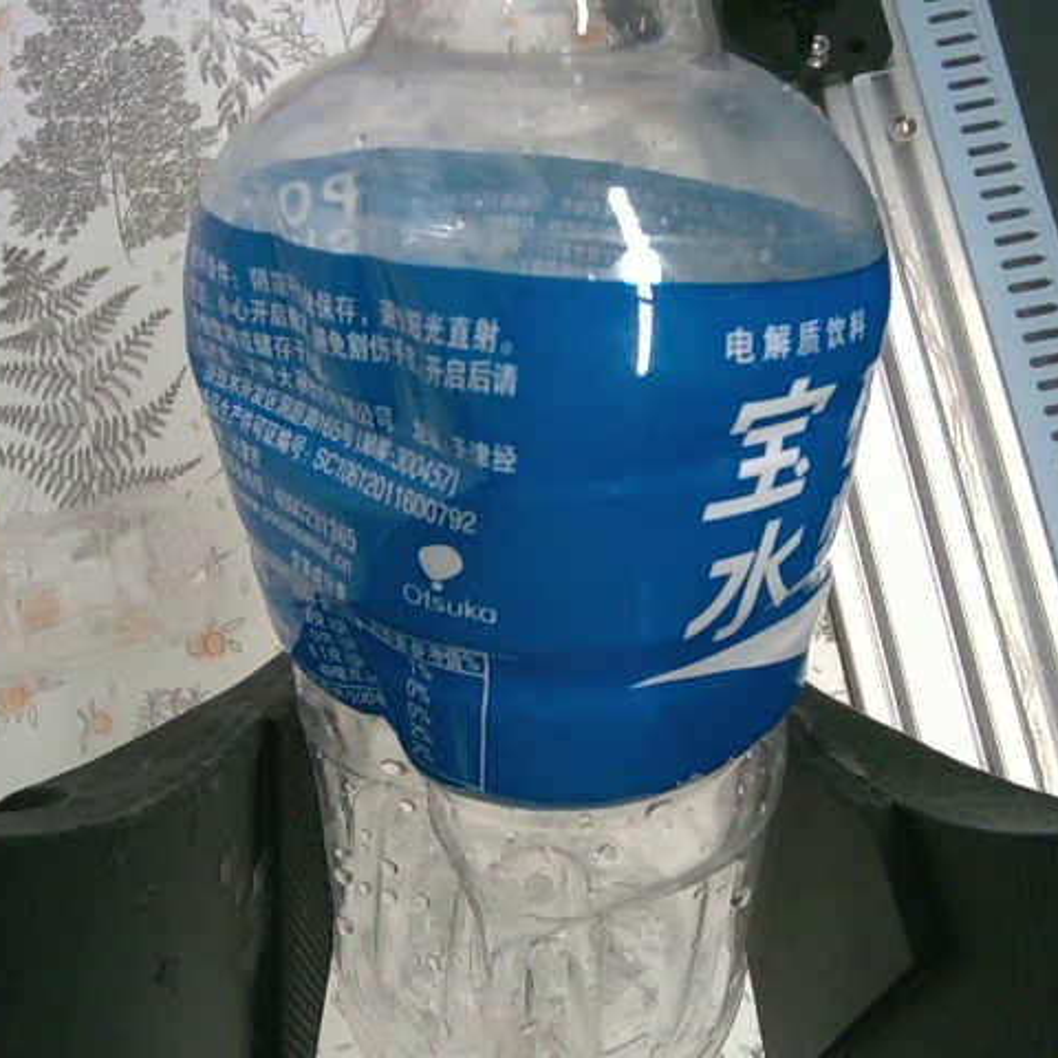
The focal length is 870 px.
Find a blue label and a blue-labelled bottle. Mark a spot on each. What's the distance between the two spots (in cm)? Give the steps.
Blue label: pixel (538, 497), depth ≈ 6.0 cm
Blue-labelled bottle: pixel (538, 274), depth ≈ 5.6 cm
Offset in the image plane ≈ 1.4 cm
Depth offset = 6.0 − 5.6 = 0.4 cm
Distance = √(offset in the image plane² + depth offset²) = √(1.4² + 0.4²) = 1.5 cm
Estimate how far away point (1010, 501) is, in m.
0.354
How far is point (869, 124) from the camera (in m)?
0.382
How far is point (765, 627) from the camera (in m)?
0.071
